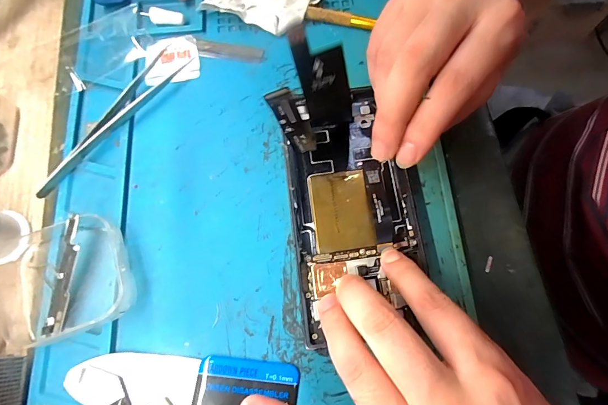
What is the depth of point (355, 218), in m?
0.211
